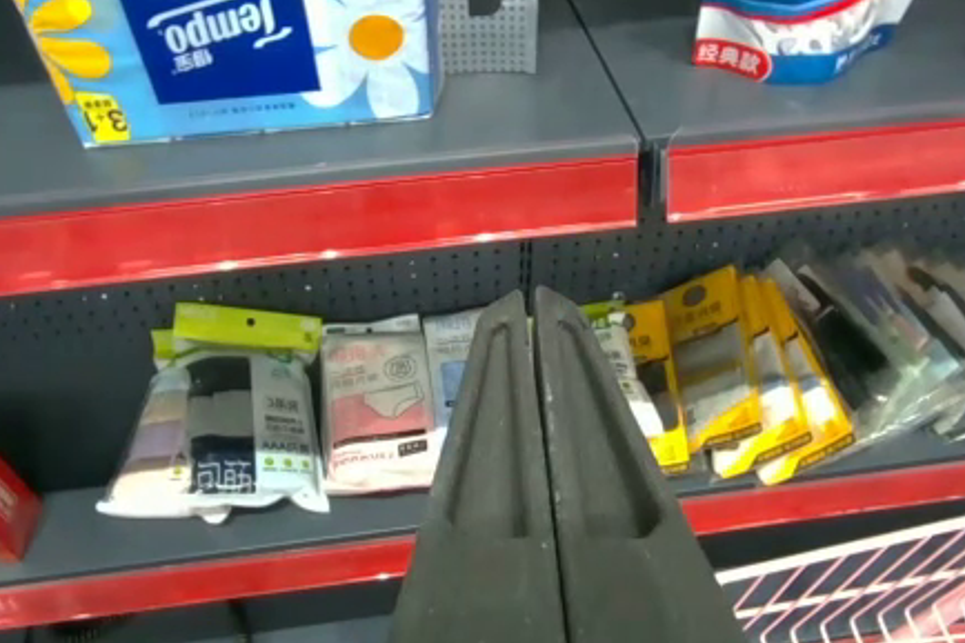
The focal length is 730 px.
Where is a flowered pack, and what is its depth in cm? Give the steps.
Location: (199, 36)
Endpoints: (34, 44), (436, 44)
Span in pixels = 436 - 34 = 402 px
Real span ≈ 20.7 cm
Depth = focal length * real span / span in pixels = 730 * 20.7 / 402 = 37.6 cm
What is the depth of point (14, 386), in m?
0.806
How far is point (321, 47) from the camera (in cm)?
39.0
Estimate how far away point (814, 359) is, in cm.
80.1
